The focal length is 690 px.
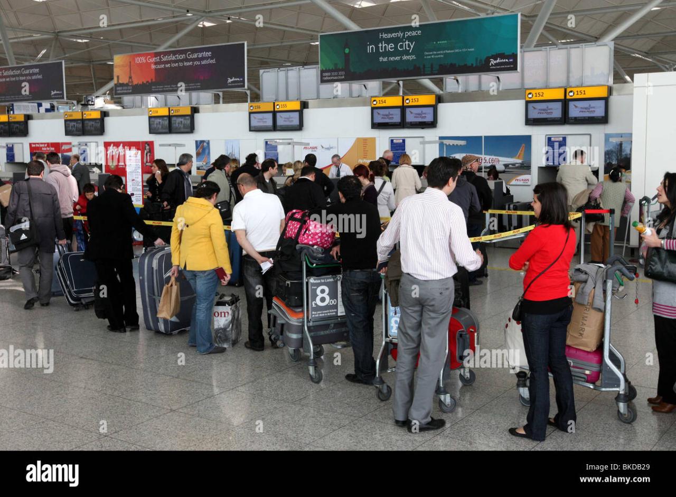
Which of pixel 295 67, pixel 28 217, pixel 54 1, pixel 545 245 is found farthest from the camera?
pixel 54 1

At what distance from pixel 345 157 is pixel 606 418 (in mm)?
10771

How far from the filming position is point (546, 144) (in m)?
12.6

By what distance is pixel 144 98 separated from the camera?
70.1 feet

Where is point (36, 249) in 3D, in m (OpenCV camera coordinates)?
(-3.61, 0.01, 8.28)

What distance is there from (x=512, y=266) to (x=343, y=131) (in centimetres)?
1098

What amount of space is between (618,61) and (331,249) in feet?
118

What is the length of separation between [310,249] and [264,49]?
30.0 metres

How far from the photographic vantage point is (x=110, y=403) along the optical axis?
194 inches

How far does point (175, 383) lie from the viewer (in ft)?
17.7

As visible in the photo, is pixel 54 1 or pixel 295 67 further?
pixel 54 1

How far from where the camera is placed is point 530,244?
13.5 feet

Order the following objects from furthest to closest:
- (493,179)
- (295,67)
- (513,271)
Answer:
1. (295,67)
2. (493,179)
3. (513,271)

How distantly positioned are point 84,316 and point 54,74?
1510 cm

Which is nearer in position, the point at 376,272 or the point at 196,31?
the point at 376,272

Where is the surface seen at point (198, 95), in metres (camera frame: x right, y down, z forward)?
(-3.84, -4.21, 19.05)

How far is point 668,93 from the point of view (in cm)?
1030

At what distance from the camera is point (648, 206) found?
990 centimetres

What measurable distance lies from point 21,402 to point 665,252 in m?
4.54

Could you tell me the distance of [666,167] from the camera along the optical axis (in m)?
10.5

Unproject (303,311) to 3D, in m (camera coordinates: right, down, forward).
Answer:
(-0.27, 0.49, 5.41)

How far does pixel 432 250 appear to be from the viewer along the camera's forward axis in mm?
4180

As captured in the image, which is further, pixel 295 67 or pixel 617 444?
pixel 295 67
